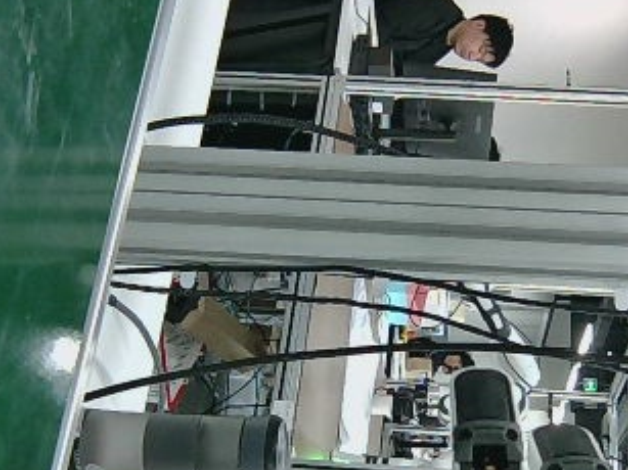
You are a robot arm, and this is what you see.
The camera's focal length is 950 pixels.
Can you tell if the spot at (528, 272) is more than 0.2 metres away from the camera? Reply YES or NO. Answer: YES
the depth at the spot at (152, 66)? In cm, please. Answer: 39.7 centimetres
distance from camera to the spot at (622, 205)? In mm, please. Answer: 495 millimetres
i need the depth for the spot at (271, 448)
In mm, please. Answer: 926 millimetres
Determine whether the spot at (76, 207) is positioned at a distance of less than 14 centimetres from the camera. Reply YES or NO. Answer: NO
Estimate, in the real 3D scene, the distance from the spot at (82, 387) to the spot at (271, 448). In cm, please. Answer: 61.3 centimetres
